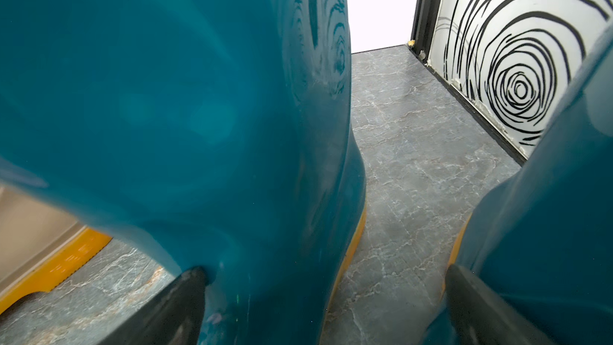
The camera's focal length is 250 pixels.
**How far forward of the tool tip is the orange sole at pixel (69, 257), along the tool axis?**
Roughly 3.0 inches.

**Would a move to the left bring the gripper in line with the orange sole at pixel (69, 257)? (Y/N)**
Y.

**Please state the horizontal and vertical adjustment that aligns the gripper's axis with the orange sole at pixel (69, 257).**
8.4 inches left, 3.3 inches down.

